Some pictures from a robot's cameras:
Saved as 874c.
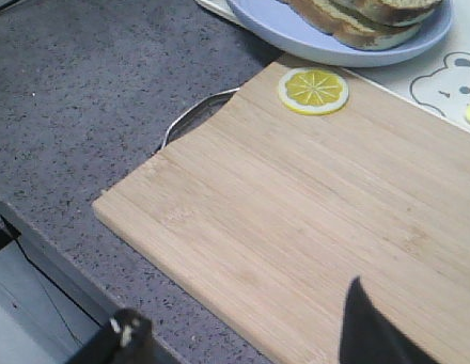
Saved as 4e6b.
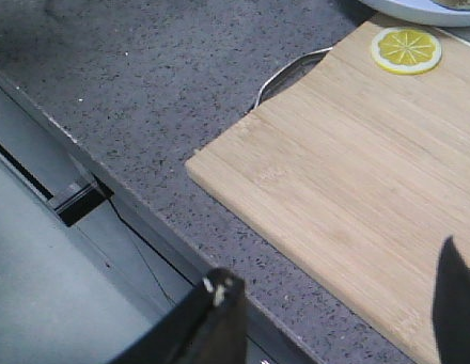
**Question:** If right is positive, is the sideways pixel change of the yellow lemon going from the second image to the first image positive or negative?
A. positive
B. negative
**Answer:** B.

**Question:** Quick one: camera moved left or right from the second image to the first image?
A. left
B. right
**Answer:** B.

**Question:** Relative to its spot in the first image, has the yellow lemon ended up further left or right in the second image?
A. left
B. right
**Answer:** B.

